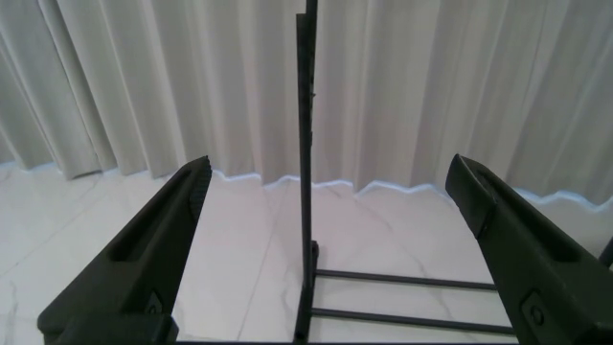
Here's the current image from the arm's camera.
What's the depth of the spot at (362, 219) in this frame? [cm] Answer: 122.5
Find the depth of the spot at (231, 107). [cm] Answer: 130.7
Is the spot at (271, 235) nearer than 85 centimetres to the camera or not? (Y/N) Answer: N.
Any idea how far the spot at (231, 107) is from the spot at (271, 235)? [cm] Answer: 55.9
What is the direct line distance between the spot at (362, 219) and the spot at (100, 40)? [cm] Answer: 122.1
